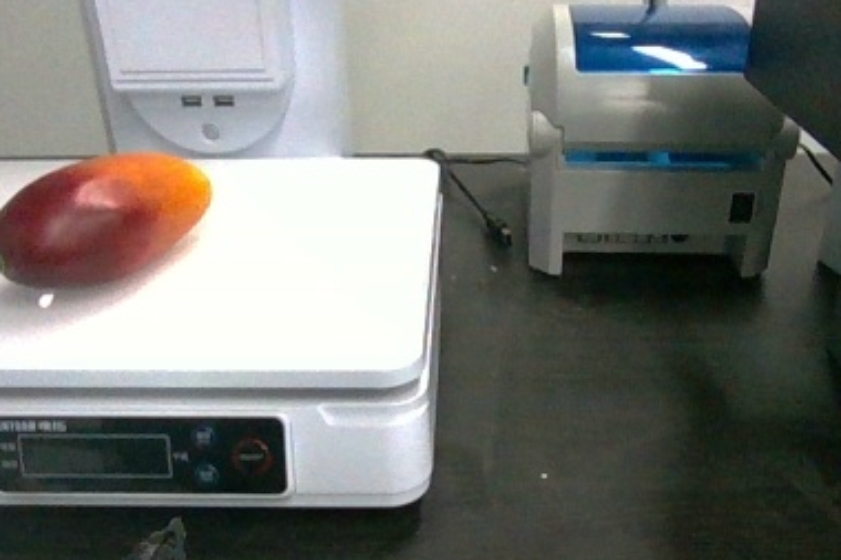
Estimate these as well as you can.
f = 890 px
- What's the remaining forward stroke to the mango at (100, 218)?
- 31.6 cm.
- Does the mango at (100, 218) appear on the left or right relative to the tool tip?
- Left.
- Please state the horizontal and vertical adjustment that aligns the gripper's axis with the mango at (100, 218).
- Left 18.2 cm; down 8.6 cm.
